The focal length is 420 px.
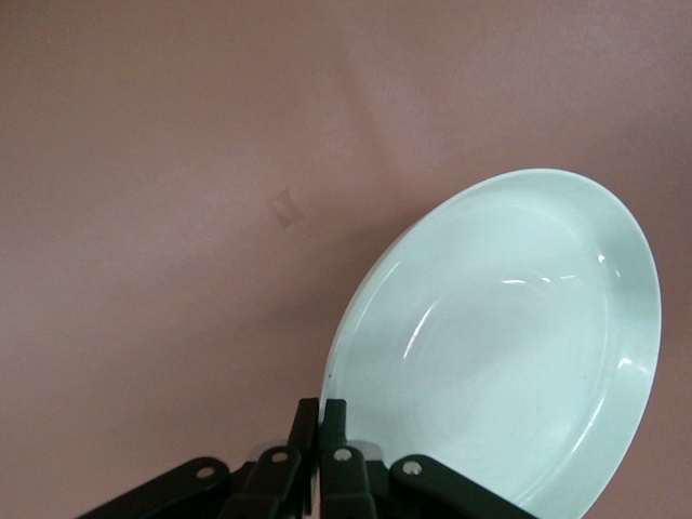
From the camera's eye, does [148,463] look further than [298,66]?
Yes

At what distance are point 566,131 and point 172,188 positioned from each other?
33.0cm

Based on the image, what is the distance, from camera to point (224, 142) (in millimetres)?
358

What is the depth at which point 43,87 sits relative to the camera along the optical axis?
37.6 centimetres

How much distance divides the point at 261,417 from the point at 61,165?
1.036 feet

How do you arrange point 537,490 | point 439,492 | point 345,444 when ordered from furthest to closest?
point 537,490 > point 345,444 > point 439,492

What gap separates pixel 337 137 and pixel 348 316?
0.228 m

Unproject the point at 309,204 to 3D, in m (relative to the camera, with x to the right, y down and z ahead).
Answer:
(-0.034, -0.051, 0.360)

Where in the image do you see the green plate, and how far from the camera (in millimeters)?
[508, 335], 179 millimeters

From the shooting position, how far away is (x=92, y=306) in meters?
0.438

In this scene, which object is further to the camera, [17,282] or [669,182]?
[17,282]

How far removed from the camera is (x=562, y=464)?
194mm

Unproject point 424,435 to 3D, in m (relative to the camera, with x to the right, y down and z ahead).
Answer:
(0.031, 0.071, 0.173)

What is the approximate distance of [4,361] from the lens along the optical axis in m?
0.486

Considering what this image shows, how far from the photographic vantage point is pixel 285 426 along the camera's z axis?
433 millimetres

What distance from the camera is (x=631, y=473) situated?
372mm

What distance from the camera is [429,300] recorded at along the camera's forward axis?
0.534 feet

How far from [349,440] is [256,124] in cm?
27.5
